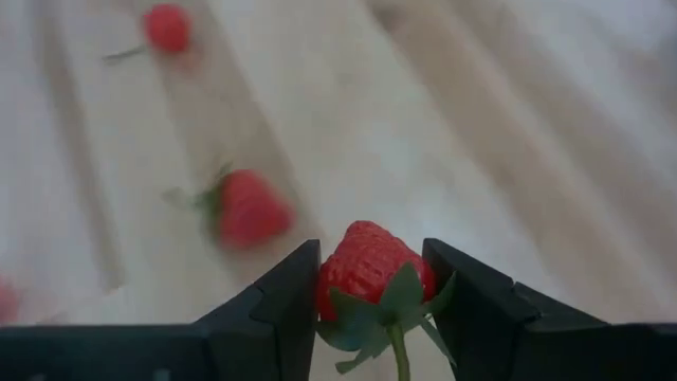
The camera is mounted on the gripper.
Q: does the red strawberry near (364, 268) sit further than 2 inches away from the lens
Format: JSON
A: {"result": true}
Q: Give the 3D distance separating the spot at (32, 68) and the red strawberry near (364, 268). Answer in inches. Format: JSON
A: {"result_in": 9.4}
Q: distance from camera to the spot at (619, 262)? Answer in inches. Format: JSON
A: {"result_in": 6.3}
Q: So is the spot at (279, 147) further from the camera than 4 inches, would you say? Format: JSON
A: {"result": true}
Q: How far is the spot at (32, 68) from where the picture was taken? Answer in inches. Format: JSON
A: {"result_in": 7.9}
